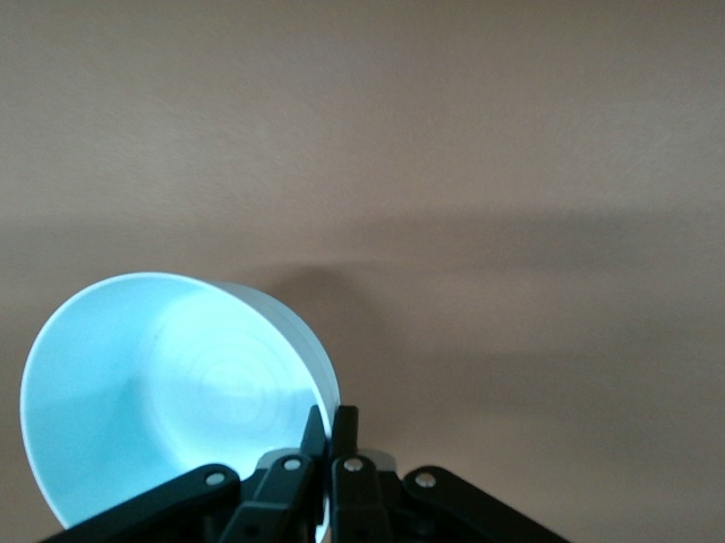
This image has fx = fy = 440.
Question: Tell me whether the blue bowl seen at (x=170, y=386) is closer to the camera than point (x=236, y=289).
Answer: no

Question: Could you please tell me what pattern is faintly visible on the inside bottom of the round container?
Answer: Faint concentric rings

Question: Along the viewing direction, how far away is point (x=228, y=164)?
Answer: 22.0 centimeters

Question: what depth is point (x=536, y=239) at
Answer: 22.0 centimeters

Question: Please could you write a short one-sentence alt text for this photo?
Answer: A black gripper holds a pale blue-white cup by its rim against a plain beige-brown surface.

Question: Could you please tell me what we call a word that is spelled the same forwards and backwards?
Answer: A palindrome

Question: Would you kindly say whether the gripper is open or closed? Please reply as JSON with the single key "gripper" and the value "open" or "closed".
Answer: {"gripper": "closed"}

